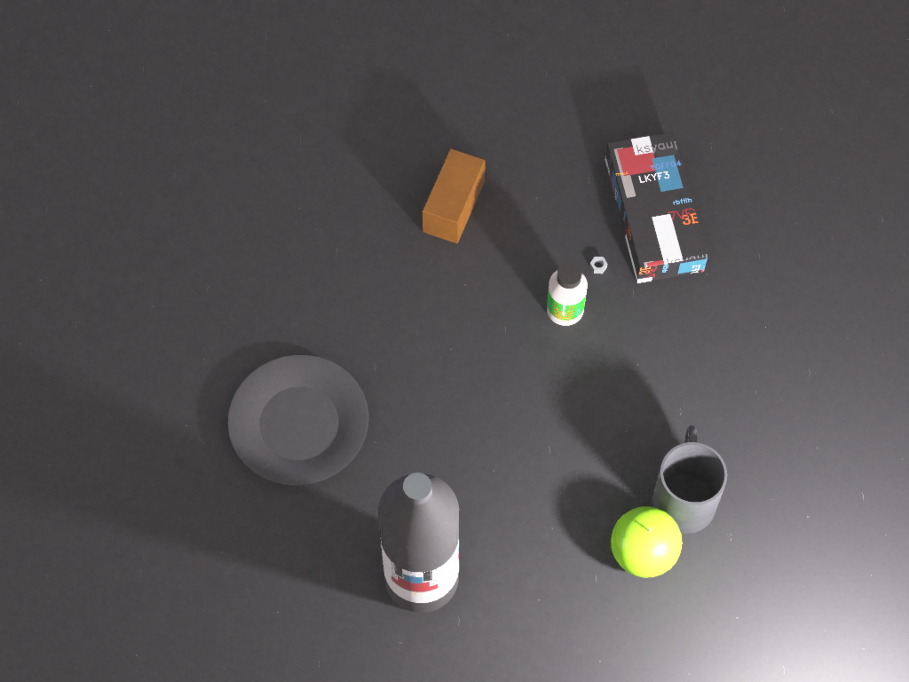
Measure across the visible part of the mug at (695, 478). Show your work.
Physical size ≈ 9.2 cm
Endpoints: (668, 513), (717, 452)
Apparent size = √((717 − 668)² + (513 − 452)²) = 78 px
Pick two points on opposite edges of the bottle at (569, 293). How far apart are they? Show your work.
Physical size ≈ 4.5 cm
Endpoints: (549, 291), (585, 296)
Apparent size = √((585 − 549)² + (296 − 291)²) = 36 px
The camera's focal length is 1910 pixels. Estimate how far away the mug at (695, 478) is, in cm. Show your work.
Depth = focal length × physical size ÷ apparent size = 1910 × 9.2 ÷ 78 = 225.3 cm
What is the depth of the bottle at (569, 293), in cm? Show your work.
Depth = focal length × physical size ÷ apparent size = 1910 × 4.5 ÷ 36 = 238.8 cm
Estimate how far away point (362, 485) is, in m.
2.329
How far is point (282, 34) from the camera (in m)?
2.602
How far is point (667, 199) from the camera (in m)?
2.445
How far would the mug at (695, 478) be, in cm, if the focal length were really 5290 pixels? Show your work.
Depth = focal length × physical size ÷ apparent size = 5290 × 9.2 ÷ 78 = 623.9 cm
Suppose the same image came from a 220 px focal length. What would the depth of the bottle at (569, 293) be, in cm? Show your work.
Depth = focal length × physical size ÷ apparent size = 220 × 4.5 ÷ 36 = 27.5 cm
